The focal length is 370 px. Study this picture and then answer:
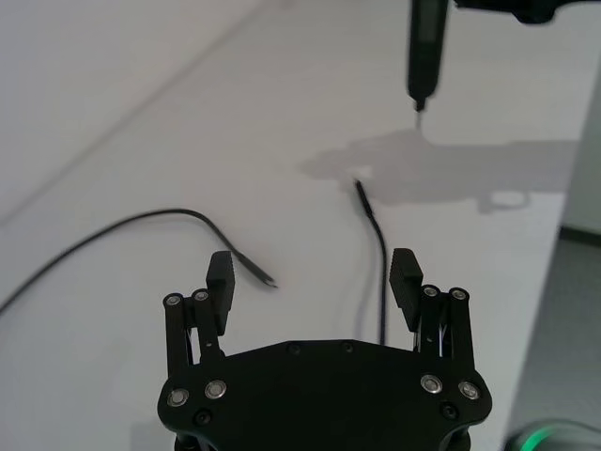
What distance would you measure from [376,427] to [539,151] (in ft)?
1.071

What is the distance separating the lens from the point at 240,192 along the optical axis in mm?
345

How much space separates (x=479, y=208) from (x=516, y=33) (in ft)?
1.140

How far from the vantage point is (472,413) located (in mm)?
94

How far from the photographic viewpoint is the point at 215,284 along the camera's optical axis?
0.157 meters

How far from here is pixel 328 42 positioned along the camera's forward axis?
582mm

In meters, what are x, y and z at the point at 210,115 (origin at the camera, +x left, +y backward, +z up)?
(0.110, -0.455, 0.138)

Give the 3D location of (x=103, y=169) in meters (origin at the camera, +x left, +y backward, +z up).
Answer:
(0.214, -0.402, 0.063)

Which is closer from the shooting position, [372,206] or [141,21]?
[372,206]

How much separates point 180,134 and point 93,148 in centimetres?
15.4

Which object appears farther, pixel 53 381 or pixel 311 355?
pixel 53 381

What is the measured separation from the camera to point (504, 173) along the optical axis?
0.316 m

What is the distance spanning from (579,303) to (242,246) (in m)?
1.187

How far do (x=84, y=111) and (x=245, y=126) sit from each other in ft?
0.715

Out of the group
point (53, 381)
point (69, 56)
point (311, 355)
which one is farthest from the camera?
point (69, 56)

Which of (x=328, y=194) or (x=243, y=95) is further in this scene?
(x=243, y=95)

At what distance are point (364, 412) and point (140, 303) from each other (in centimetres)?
22.1

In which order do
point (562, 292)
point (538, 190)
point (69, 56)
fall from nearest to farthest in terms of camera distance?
point (538, 190)
point (69, 56)
point (562, 292)

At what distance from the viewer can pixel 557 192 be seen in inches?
11.50

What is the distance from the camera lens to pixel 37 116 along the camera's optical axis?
417 mm

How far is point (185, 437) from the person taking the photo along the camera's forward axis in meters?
0.094

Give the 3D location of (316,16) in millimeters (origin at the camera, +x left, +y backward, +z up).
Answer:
(-32, -673, 386)

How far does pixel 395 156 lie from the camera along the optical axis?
35.4cm
